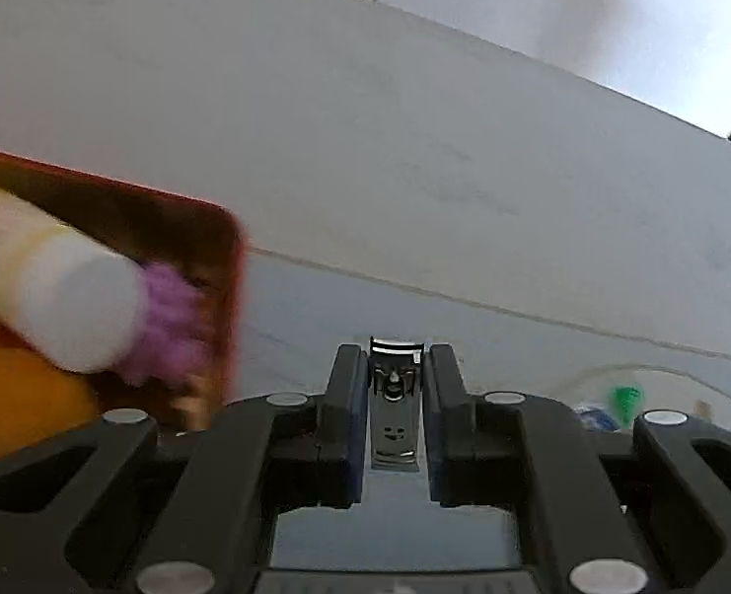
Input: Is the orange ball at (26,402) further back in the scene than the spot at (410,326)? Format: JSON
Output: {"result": false}
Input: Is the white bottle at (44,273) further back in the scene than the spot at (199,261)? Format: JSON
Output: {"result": false}
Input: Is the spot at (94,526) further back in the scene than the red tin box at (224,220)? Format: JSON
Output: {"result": false}
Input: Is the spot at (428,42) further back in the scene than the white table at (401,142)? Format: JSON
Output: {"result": true}
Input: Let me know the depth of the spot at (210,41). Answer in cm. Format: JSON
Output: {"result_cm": 48.3}
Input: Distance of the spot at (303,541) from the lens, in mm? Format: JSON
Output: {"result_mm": 295}
